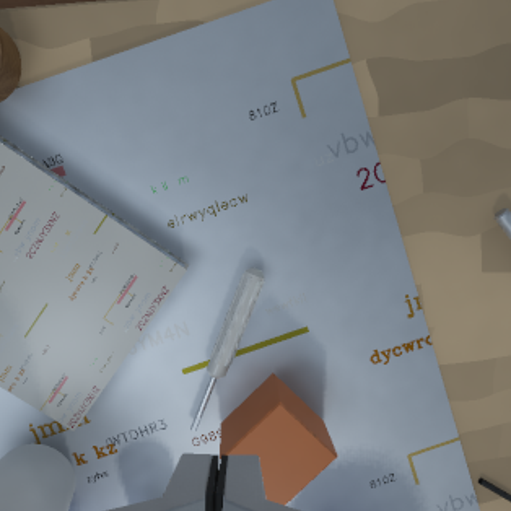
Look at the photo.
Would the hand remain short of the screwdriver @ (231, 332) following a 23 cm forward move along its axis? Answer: No
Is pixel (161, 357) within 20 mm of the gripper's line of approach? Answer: No
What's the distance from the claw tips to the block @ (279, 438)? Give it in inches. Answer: 5.0 in
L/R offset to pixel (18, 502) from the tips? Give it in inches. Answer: Left: 4.2 in
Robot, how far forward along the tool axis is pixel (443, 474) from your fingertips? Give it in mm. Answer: 171 mm
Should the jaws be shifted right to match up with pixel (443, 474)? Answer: Yes
